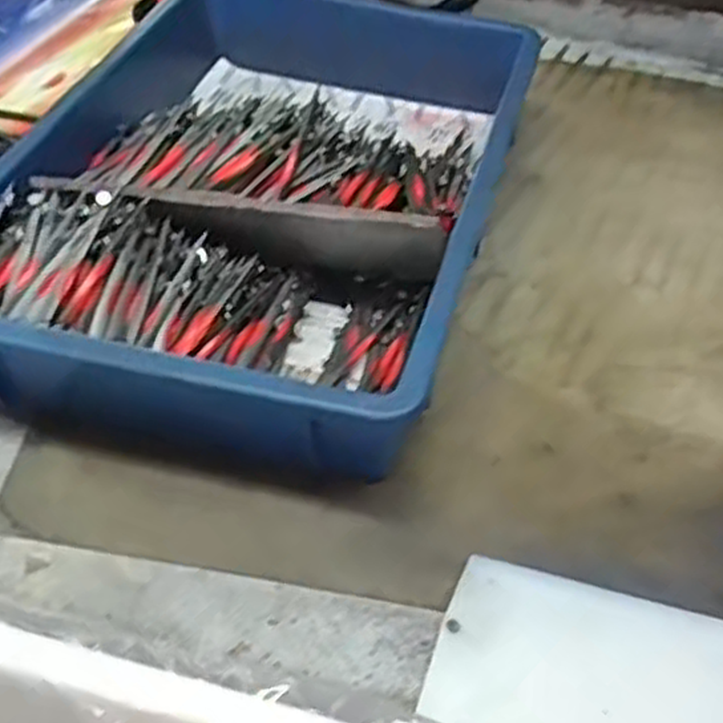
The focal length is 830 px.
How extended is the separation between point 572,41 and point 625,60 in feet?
0.19

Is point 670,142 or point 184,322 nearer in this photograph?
point 184,322

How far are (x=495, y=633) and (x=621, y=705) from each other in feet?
0.22

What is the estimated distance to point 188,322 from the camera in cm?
49.5

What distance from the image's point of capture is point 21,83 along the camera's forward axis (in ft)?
2.51

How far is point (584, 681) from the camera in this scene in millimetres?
362

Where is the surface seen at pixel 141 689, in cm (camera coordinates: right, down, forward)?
(-7.5, 11.2, 28.1)

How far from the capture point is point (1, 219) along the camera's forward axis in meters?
0.51

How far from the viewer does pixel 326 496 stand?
0.45m

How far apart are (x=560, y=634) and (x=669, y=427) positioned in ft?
0.55

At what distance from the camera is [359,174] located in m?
0.57

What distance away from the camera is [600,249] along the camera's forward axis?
0.62 m

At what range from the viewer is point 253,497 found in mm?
449

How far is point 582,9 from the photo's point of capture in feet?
2.90

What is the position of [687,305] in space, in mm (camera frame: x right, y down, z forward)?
(228, -39, 568)

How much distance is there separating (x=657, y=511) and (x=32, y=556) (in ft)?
1.08

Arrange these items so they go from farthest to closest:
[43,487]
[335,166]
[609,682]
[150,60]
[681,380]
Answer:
[150,60] → [335,166] → [681,380] → [43,487] → [609,682]

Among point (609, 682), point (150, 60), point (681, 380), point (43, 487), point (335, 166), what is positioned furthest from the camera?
point (150, 60)

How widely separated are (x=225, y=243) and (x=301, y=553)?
21.5 centimetres

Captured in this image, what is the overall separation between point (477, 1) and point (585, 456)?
2.017ft

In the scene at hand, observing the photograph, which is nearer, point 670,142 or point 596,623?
point 596,623

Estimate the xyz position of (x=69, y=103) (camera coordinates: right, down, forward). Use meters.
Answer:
(-0.192, -0.169, 0.603)

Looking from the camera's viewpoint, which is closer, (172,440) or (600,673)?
(600,673)
